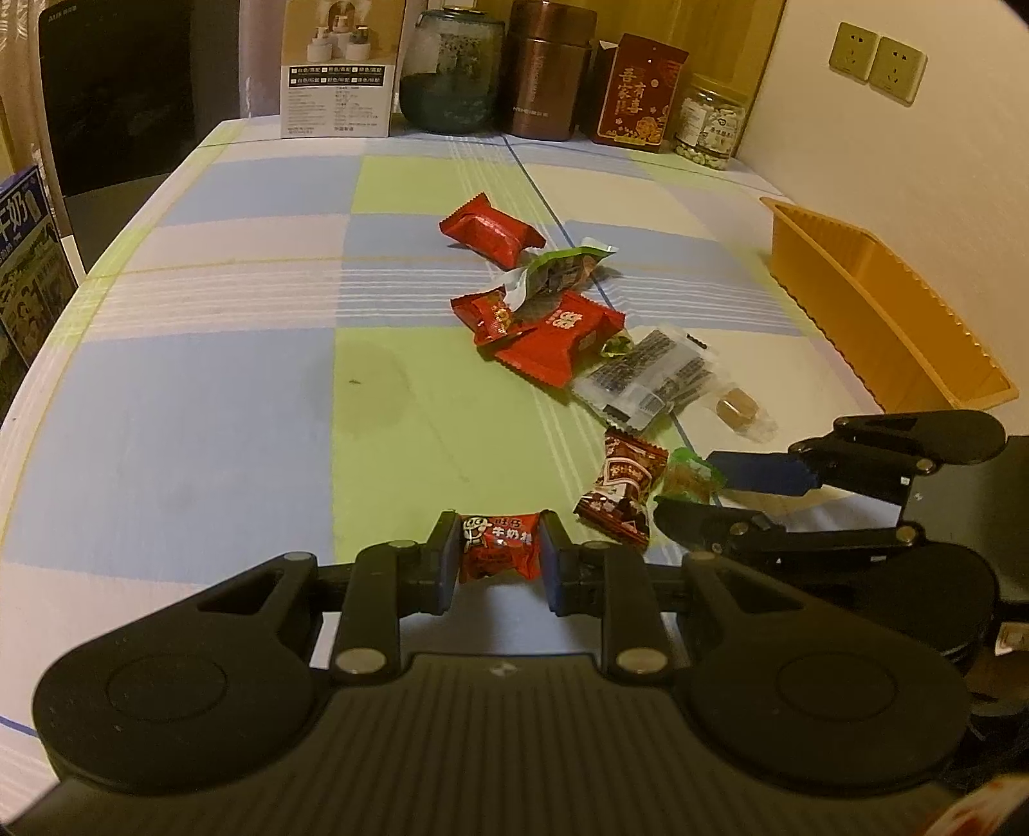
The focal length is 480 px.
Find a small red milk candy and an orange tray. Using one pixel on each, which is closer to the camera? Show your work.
Small red milk candy: at (497, 544), depth ≈ 14.7 cm
Orange tray: at (901, 316), depth ≈ 38.1 cm
Depths: 14.7 < 38.1
Closer: small red milk candy
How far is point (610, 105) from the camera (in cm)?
54.1
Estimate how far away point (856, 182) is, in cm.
48.7
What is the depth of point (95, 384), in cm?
19.6
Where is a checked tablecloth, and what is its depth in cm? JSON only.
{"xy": [213, 399], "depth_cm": 20.7}
